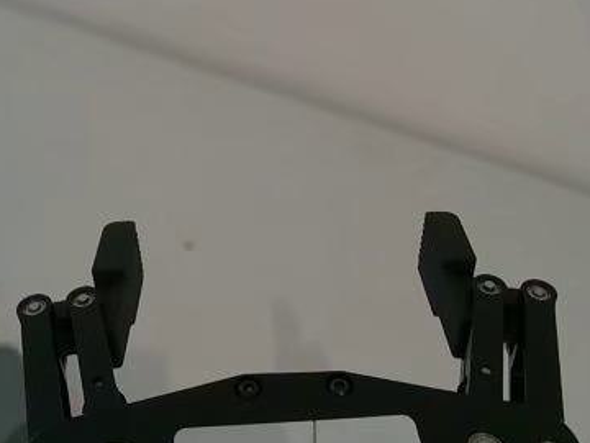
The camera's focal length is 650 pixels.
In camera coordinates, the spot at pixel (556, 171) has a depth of 15.7 inches.
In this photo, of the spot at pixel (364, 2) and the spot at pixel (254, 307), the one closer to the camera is the spot at pixel (254, 307).
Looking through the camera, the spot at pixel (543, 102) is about 14.7 inches away.
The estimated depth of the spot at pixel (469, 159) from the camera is 16.2 inches.
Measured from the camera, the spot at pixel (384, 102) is 16.1 inches away.
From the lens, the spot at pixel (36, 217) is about 12.9 inches away.
